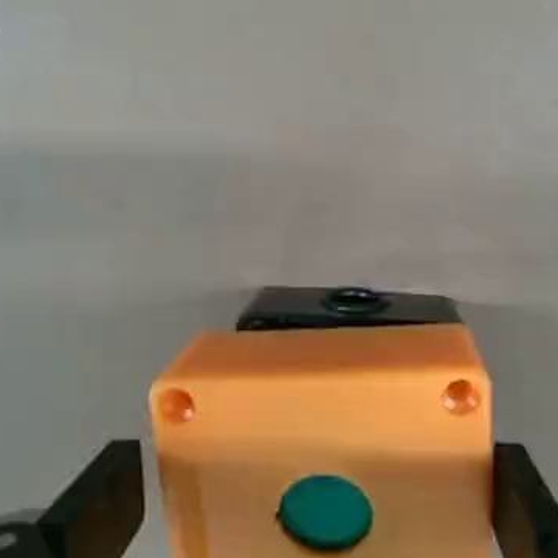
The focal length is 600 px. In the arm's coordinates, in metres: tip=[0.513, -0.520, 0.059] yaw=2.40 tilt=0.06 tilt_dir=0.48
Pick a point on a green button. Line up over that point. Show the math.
Green button: pixel (324, 512)
Where the gripper would land: (321, 451)
Gap right in the image ≈ 0.003 m
Gap up in the image ≈ -0.003 m
Image right, in the arm's axes = (cos(yaw), sin(yaw)) = (cos(2.40), sin(2.40)) = (-0.737, 0.675)
Image up, in the arm's axes = (-sin(yaw), cos(yaw)) = (-0.675, -0.737)
Move = gap right * image right + gap up * image up = 0.003 * (-0.737, 0.675) + (-0.003) * (-0.675, -0.737) = (0.000, 0.004) m
Target = tip + move = (0.513, -0.520) + (0.000, 0.004) = (0.513, -0.516) m
Length of the move = sqrt(0.000^2 + 0.004^2) = 0.004 m
Lined up before the move (within 0.02 m)? 0.004 < 0.02, so yes
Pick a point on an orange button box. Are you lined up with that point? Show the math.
Orange button box: pixel (324, 471)
Where the gripper would land: (321, 451)
Gap right in the image ≈ 0.003 m
Gap up in the image ≈ 0.007 m (as if seen from straight overhead; perspective puts the point's pixel below the landing spot)
Image right, in the arm's axes = (cos(yaw), sin(yaw)) = (cos(2.40), sin(2.40)) = (-0.737, 0.675)
Image up, in the arm's axes = (-sin(yaw), cos(yaw)) = (-0.675, -0.737)
Move = gap right * image right + gap up * image up = 0.003 * (-0.737, 0.675) + 0.007 * (-0.675, -0.737) = (-0.007, -0.003) m
Target = tip + move = (0.513, -0.520) + (-0.007, -0.003) = (0.506, -0.523) m
Length of the move = sqrt((-0.007)^2 + (-0.003)^2) = 0.008 m
Lined up (within 0.02 m)? 0.008 < 0.02, so yes
